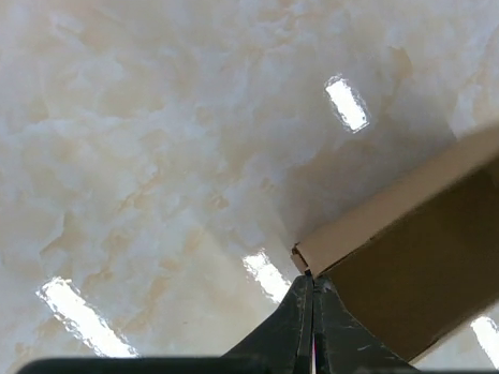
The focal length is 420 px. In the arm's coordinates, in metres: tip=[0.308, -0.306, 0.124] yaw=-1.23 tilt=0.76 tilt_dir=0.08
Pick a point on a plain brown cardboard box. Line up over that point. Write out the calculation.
Plain brown cardboard box: at (454, 235)
Going straight down, the gripper lands at: (274, 240)
Gap right in the image ~ 0.101 m
Gap up in the image ~ 0.003 m
Image right, in the arm's axes = (cos(yaw), sin(yaw)) = (cos(-1.23), sin(-1.23)) = (0.334, -0.942)
Image up, in the arm's axes = (-sin(yaw), cos(yaw)) = (0.942, 0.334)
Move = gap right * image right + gap up * image up = 0.101 * (0.334, -0.942) + 0.003 * (0.942, 0.334) = (0.037, -0.094) m
Goal = tip + move = (0.308, -0.306) + (0.037, -0.094) = (0.345, -0.400) m
Length of the move = sqrt(0.037**2 + (-0.094)**2) = 0.101 m
Lined up before moving (within 0.02 m)? 0.101 >= 0.02, so no
